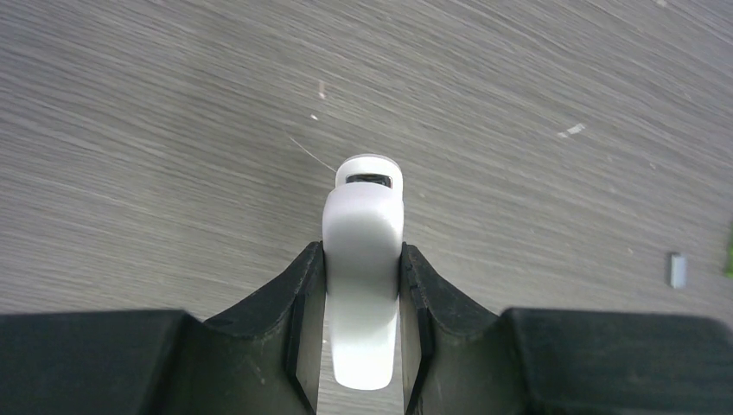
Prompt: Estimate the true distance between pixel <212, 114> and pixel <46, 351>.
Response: 208 millimetres

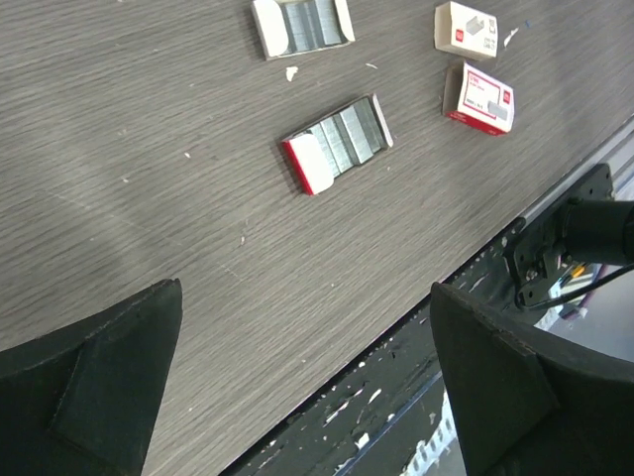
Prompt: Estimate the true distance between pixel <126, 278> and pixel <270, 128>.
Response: 117 millimetres

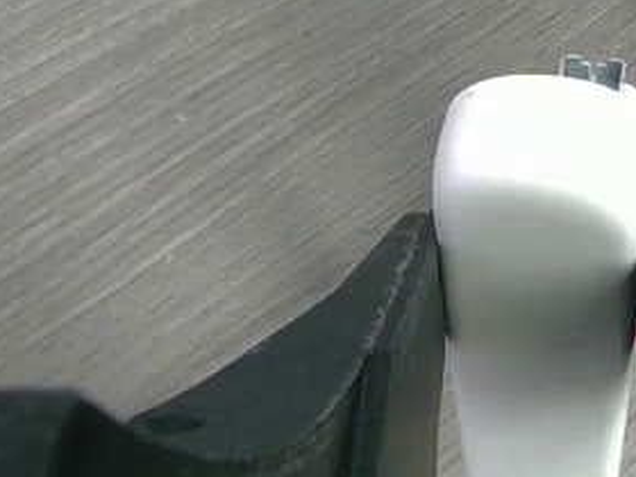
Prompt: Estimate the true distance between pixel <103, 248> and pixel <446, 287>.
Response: 178 millimetres

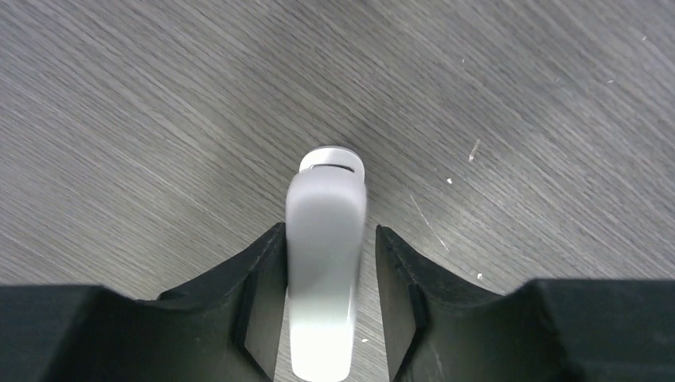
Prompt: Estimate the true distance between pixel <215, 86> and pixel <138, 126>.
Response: 42 millimetres

